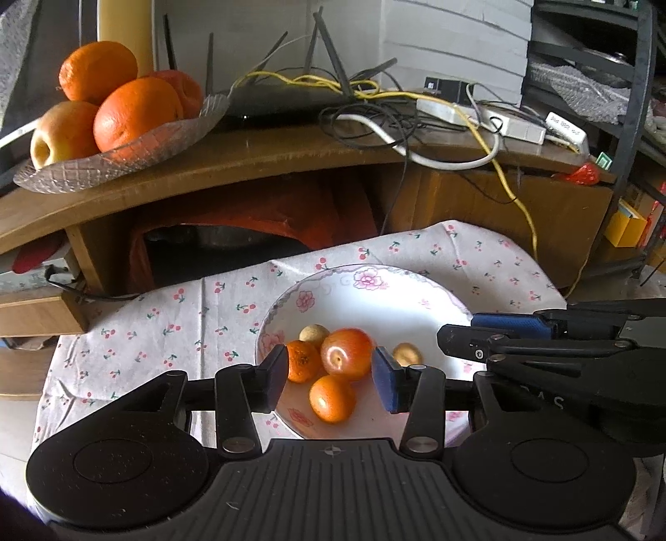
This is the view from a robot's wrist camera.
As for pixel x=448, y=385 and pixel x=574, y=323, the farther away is pixel x=574, y=323.
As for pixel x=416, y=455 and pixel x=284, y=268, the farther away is pixel x=284, y=268.
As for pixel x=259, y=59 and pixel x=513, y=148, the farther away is pixel x=259, y=59.
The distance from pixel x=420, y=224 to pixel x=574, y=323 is 26.8 cm.
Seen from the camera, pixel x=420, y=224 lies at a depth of 38.1 cm.
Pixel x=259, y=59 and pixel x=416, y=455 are 63.9 cm apart.
